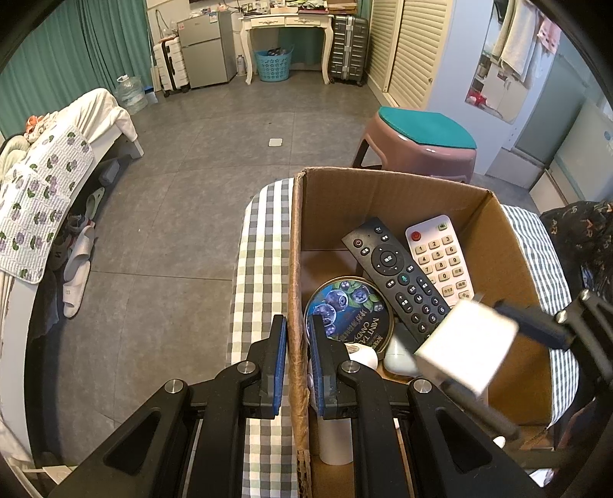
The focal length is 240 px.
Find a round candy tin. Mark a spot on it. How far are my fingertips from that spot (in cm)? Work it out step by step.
Where the fingertips would meet: pixel (297, 324), depth: about 13.1 cm
Round candy tin: pixel (349, 310), depth: about 17.0 cm
Ahead = object depth - fingertip depth = 17.0 - 13.1 = 3.9 cm
Right of the fingertips: about 3.9 cm
Down from the fingertips: about 0.1 cm
Straight-line distance = sqrt(ahead^2 + right^2 + down^2) = sqrt(3.9^2 + 3.9^2 + 0.1^2) = 5.5 cm
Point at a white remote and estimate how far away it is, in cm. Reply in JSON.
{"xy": [441, 257], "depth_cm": 17.8}
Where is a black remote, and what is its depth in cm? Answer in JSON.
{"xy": [399, 280], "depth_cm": 16.3}
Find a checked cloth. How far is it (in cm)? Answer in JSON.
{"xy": [261, 245], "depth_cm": 26.4}
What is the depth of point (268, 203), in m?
0.292
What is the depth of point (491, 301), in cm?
14.3
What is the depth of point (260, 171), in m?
1.073
